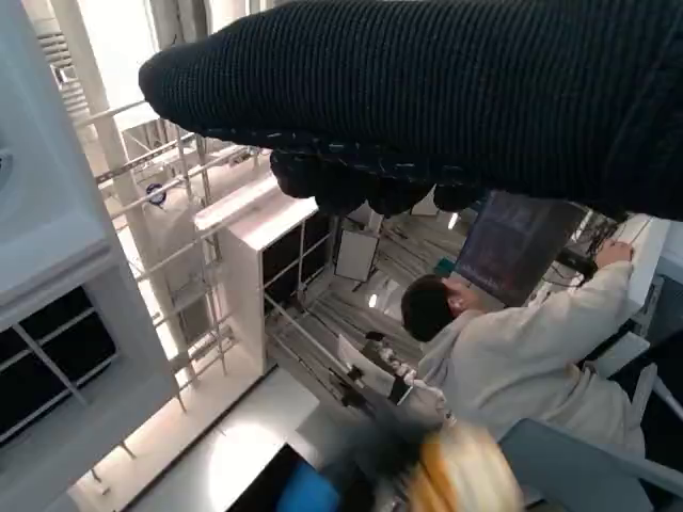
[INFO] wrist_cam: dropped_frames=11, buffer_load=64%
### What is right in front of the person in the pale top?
A dark monitor screen.

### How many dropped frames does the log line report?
The log line reports 11 dropped frames.

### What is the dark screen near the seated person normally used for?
It is normally used for displaying information from a computer.

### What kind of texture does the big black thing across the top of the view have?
It has a ribbed texture made of fine parallel ridges.

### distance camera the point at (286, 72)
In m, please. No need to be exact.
0.07

